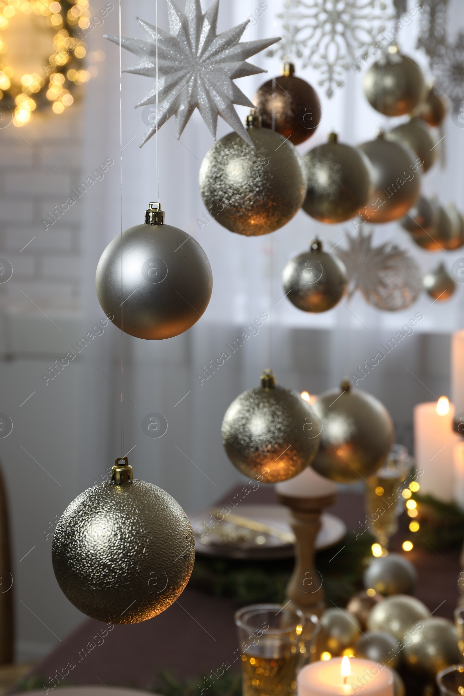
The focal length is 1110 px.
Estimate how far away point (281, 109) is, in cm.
65.1
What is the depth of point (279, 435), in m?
0.603
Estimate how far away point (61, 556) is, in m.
0.496
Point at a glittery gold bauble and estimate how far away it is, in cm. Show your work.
Pixel: (122, 552)
Edges: (89, 614), (157, 486)
Size in pixels = √((157 − 89)² + (614 − 486)²) = 145 px
Actual size ≈ 6.4 cm
Distance from the camera = focal length × actual size ÷ size in pixels = 1110 × 6.4 ÷ 145 = 49.0 cm
